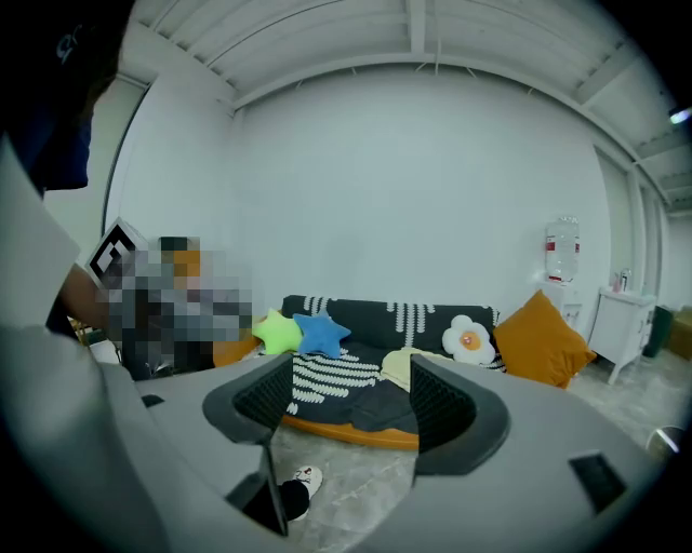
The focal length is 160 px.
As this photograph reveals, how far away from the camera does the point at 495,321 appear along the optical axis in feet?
2.746

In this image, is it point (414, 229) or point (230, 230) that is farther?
point (230, 230)

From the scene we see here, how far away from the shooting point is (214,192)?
136.1 centimetres

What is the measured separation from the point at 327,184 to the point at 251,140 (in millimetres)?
1018

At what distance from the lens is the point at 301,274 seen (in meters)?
1.219

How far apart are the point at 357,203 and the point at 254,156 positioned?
1.118 metres

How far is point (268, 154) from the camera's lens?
116.8 centimetres

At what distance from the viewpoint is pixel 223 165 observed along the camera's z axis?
1296 millimetres

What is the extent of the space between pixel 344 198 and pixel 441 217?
662 mm

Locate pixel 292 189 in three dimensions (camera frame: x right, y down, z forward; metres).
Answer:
(-0.427, -0.663, 1.157)

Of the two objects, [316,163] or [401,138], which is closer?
[401,138]

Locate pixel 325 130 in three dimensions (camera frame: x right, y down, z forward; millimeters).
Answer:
(-168, -1136, 1034)

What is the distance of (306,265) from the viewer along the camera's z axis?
47.23 inches

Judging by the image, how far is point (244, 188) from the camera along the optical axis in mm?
1260

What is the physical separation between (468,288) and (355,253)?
2.640ft

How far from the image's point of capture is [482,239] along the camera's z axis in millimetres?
884

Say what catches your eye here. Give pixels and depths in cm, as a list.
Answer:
- shorts (395,367): 75.3 cm

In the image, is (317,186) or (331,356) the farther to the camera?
(317,186)
